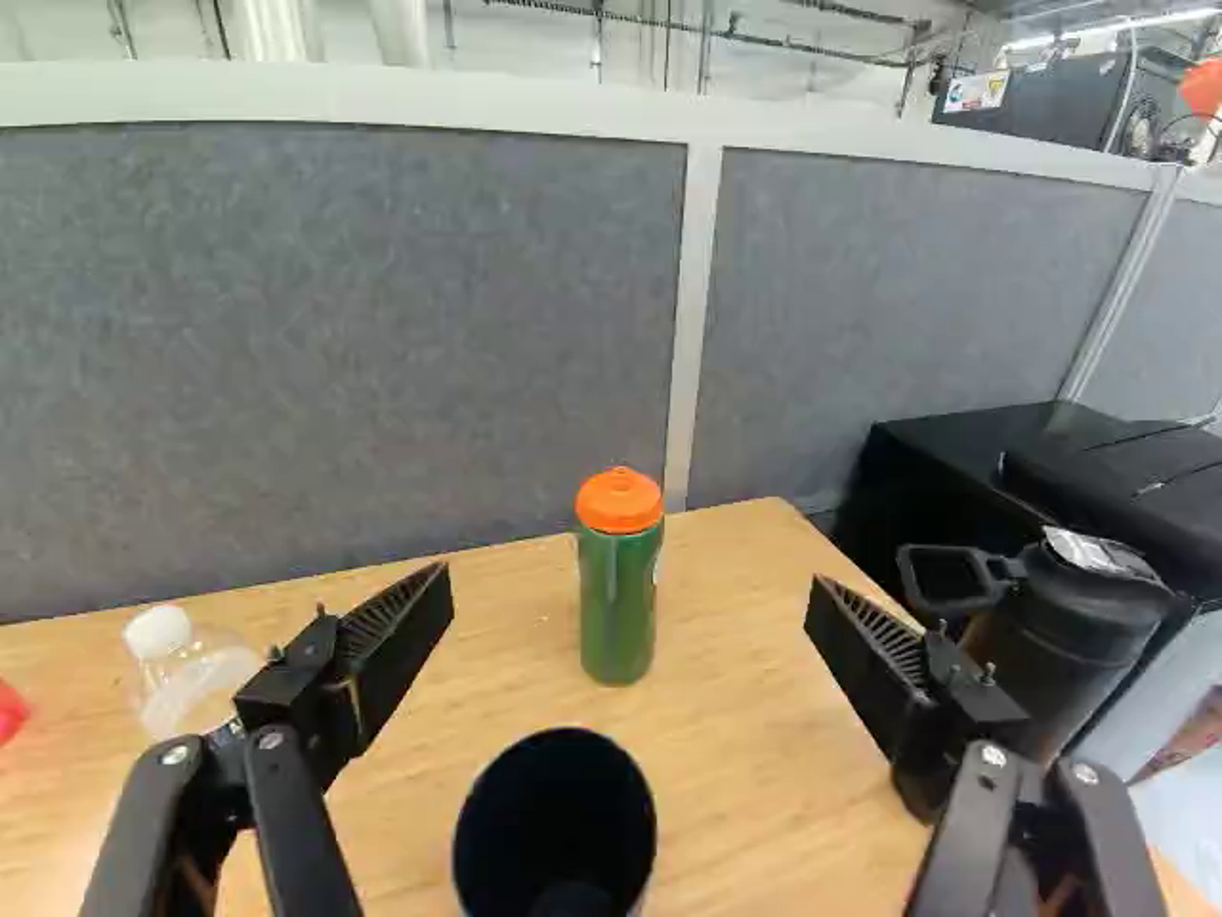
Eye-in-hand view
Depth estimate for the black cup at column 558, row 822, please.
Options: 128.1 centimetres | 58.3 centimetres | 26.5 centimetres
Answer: 26.5 centimetres
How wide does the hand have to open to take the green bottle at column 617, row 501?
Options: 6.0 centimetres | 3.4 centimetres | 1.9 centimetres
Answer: 6.0 centimetres
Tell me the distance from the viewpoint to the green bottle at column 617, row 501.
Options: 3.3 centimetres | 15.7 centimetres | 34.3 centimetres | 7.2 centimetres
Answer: 34.3 centimetres
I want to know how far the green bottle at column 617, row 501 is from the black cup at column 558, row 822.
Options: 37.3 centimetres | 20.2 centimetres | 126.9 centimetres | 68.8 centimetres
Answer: 20.2 centimetres
